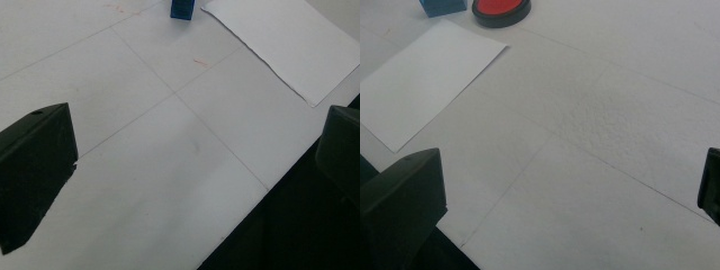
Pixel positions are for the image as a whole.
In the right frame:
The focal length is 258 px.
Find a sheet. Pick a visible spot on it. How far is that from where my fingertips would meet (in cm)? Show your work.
Where the fingertips would meet: at (567, 156), depth: about 11.2 cm
Sheet: at (420, 79), depth: about 26.1 cm
Ahead = object depth - fingertip depth = 26.1 - 11.2 = 14.9 cm
Right of the fingertips: about -13.8 cm
Down from the fingertips: about -6.9 cm
Straight-line distance = sqrt(ahead^2 + right^2 + down^2) = sqrt(14.9^2 + (-13.8)^2 + (-6.9)^2) = 21.4 cm
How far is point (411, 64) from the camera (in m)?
0.276
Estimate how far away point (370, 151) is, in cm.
22.3
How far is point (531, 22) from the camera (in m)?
0.286
